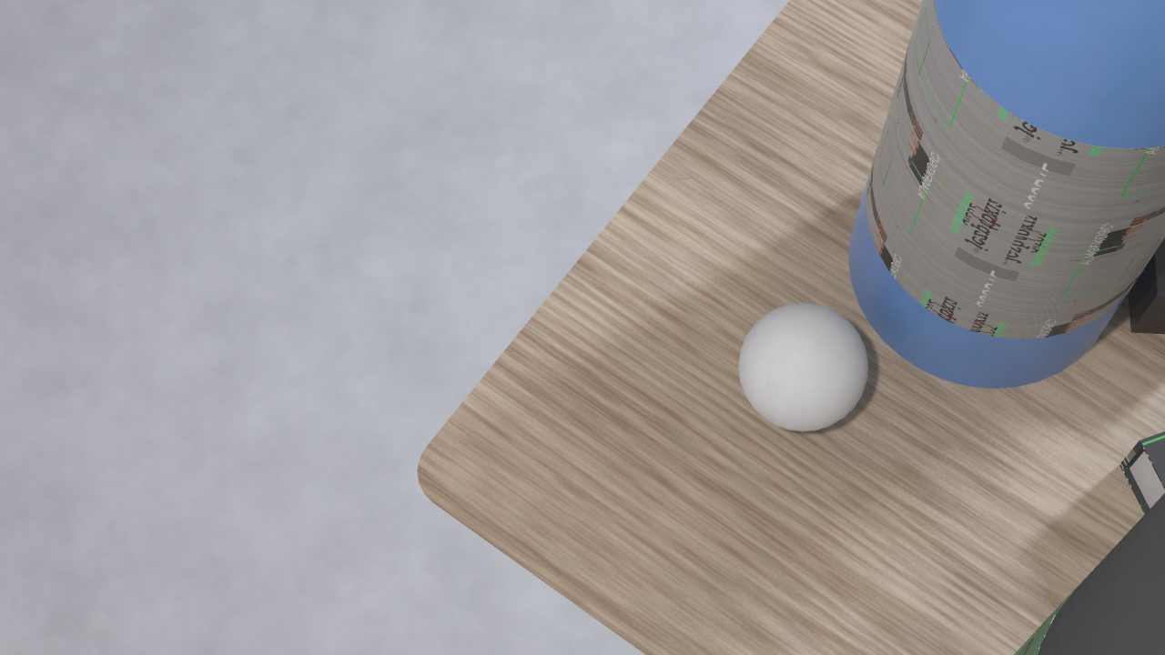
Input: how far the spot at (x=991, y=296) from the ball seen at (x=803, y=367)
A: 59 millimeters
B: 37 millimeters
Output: A
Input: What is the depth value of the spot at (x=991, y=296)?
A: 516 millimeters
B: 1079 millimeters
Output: A
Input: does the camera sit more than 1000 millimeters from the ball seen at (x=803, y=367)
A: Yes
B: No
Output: B
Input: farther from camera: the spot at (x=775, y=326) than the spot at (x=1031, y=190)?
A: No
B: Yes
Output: B
